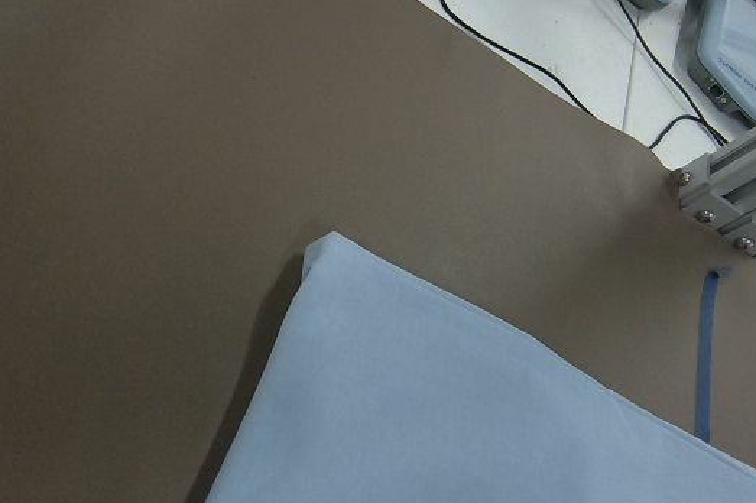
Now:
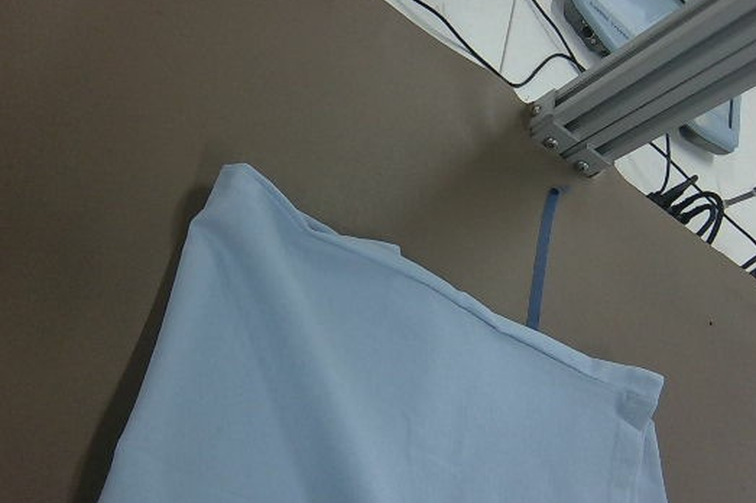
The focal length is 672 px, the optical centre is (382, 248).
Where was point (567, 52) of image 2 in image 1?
[695, 113]
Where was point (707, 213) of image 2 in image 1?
out of view
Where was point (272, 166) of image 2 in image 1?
[380, 251]
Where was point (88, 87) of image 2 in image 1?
[170, 162]
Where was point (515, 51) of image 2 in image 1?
[637, 113]
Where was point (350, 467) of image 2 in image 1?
out of view
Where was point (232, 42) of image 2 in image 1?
[333, 108]
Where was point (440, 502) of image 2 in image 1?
out of view
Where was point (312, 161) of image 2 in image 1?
[427, 243]
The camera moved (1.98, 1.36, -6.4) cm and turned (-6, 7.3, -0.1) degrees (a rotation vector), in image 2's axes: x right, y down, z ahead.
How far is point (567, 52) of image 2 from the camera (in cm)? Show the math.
Same point in image 1: (695, 113)
Lens distortion: small
With the camera's turn undone = (695, 113) rotated by (6, -7.3, 0.1) degrees = (603, 47)
Parallax in x = 603 - 567 = 36 px
Pixels from centre = 603 - 382 = 221 px
Depth = (focal length * move right - pixels from centre * move ahead) / parallax = (672 * 1.98 - 221 * (-6.4)) / 36 = (1330.56 - (-1414.4)) / 36 = 2744.96 / 36 = 76.2 cm
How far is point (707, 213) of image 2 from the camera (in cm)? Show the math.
Same point in image 1: out of view, so can't triangulate
Estimated depth ~ 71.9 cm
